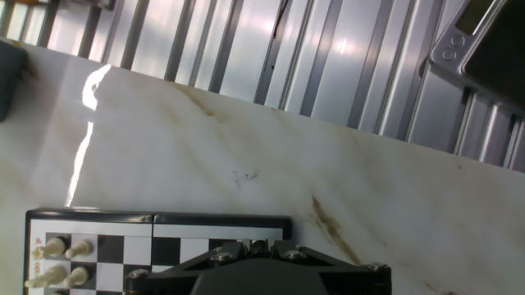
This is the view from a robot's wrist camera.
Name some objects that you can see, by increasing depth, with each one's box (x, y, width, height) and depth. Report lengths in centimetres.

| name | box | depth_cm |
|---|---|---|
| silver digital scale | [430, 0, 95, 116] | 27.7 |
| white chess piece | [25, 266, 41, 22] | 28.9 |
| white chess piece | [63, 266, 26, 22] | 28.9 |
| white chess piece | [65, 240, 28, 19] | 29.0 |
| white chess piece | [32, 238, 34, 22] | 29.2 |
| black and white chessboard | [24, 209, 267, 86] | 29.4 |

